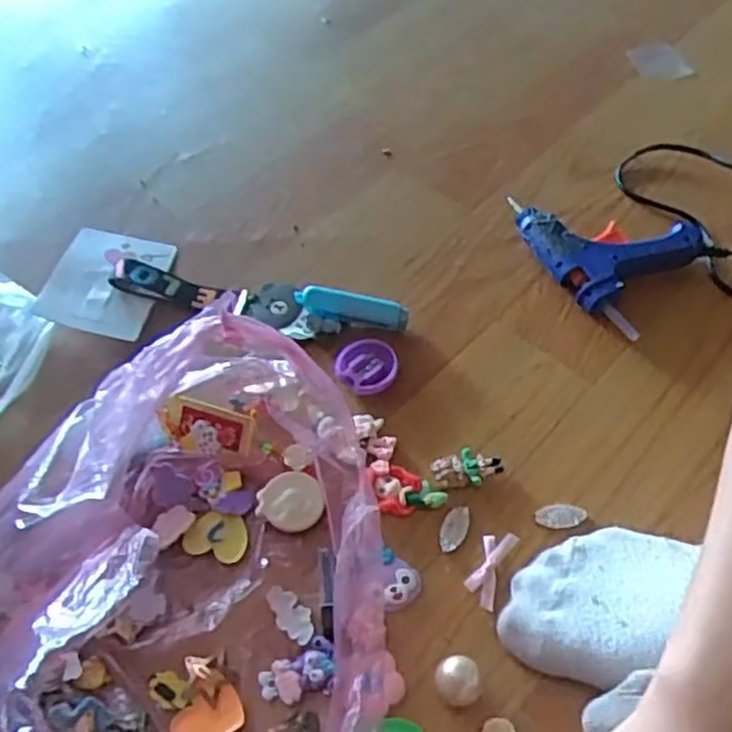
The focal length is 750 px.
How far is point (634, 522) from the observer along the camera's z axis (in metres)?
0.443

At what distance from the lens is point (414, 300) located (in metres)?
0.547

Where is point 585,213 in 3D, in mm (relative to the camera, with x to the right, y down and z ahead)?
(176, -122, 601)

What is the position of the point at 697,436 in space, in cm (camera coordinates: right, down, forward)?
(21.0, 4.5, 47.6)

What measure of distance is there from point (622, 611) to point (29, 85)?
0.706 metres

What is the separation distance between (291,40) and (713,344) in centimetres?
51.8

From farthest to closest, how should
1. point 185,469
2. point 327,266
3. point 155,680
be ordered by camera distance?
1. point 327,266
2. point 185,469
3. point 155,680

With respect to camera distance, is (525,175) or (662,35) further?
(662,35)

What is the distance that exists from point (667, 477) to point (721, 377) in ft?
0.296

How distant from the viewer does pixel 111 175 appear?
0.647 meters

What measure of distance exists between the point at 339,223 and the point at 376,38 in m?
0.296

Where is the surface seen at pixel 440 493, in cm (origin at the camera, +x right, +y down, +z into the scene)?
(4.5, 7.6, 44.8)

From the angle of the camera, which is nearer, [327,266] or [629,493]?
[629,493]

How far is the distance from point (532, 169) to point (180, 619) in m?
0.446

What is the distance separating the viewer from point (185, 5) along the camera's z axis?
0.819 m

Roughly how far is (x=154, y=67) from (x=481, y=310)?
43.3 centimetres

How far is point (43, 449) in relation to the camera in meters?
0.420

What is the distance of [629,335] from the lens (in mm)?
516

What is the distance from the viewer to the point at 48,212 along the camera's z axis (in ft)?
2.019

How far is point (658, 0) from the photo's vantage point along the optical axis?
2.619 feet

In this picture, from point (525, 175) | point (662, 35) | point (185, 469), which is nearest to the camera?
point (185, 469)

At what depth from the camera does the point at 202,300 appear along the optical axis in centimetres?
54.7

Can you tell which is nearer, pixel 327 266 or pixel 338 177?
pixel 327 266
